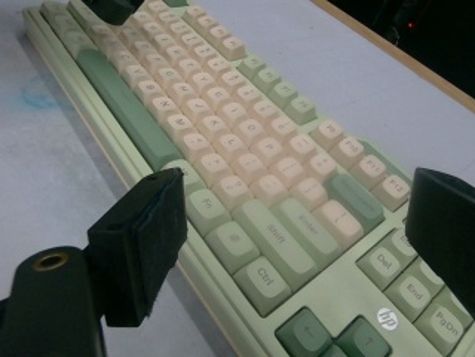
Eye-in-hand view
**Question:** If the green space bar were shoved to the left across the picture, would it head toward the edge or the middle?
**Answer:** The edge

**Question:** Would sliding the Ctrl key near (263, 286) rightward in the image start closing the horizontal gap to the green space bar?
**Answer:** No

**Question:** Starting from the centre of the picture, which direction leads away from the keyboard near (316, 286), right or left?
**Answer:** Left

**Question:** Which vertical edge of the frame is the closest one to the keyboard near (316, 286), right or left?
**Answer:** Right

